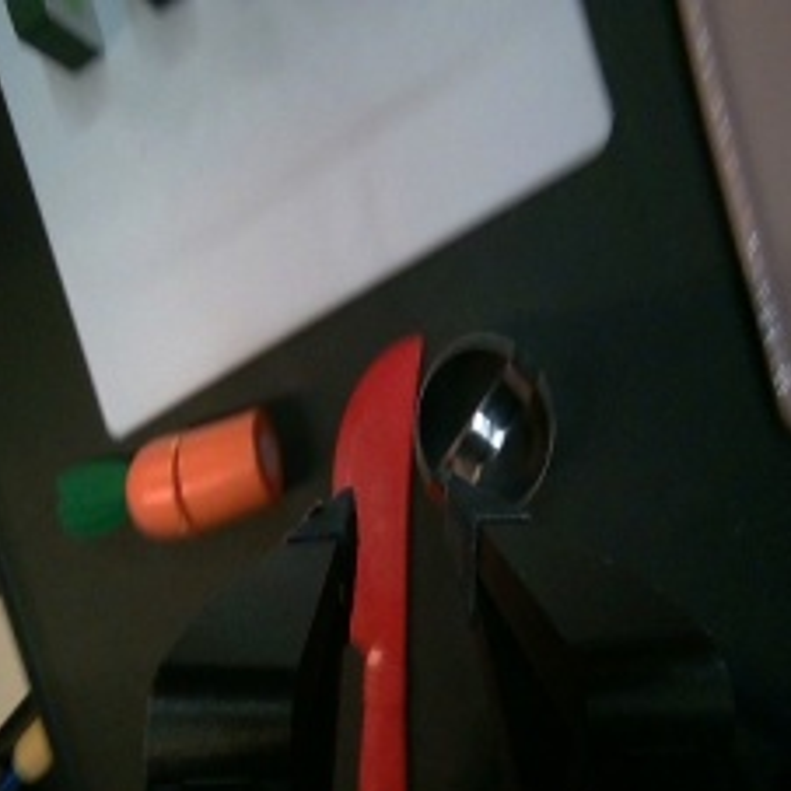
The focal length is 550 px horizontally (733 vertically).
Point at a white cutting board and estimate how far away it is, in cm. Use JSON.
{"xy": [225, 176], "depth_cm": 27.2}
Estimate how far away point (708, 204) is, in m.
0.221
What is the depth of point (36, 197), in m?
0.301
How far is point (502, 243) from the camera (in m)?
0.243
